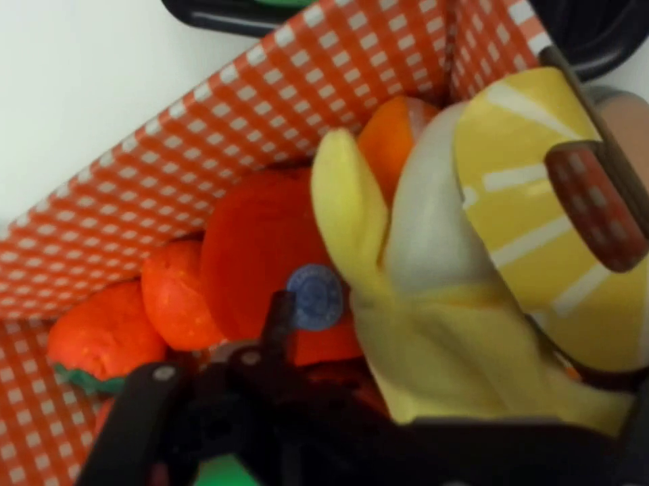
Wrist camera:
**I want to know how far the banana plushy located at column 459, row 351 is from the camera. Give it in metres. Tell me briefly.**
Around 0.129 m.

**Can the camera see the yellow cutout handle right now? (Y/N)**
Y.

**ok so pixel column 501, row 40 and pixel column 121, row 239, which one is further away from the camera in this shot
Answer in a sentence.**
That's pixel column 121, row 239.

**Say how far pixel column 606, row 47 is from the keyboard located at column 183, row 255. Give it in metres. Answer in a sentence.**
There isn't a keyboard in this view.

